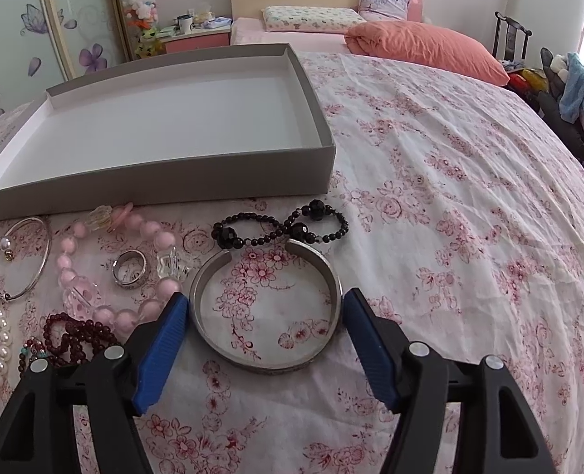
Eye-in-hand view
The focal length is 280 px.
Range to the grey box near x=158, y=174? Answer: 13.2 cm
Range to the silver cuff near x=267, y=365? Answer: 10.4 cm
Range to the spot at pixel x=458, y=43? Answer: 83.0 cm
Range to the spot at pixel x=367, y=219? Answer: 15.6 cm
